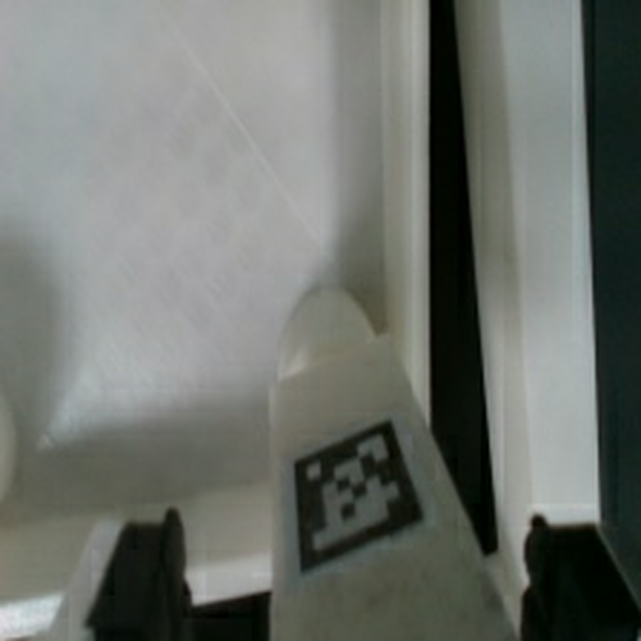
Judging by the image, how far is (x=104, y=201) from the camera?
13.5 centimetres

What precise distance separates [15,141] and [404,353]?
0.399 feet

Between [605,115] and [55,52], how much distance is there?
0.167 meters

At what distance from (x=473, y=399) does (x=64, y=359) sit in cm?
13.3

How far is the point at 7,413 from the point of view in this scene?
14.0 cm

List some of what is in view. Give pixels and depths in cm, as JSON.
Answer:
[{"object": "leg", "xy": [359, 487], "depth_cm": 8.1}]

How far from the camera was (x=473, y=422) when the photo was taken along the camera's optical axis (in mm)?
158

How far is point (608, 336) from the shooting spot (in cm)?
15.7

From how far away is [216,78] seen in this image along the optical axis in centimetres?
13.2

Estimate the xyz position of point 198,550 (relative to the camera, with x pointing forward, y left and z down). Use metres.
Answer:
(0.140, 0.039, 0.041)

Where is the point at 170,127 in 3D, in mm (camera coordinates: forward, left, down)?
(133, 46, -31)

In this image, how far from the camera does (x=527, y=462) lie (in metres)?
0.130

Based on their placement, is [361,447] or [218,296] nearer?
[361,447]

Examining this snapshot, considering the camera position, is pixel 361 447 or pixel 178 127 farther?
pixel 178 127

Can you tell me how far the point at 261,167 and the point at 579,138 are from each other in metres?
0.087

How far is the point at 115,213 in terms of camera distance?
0.445 feet

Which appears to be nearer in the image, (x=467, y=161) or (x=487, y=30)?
(x=487, y=30)

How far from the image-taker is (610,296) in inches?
6.09
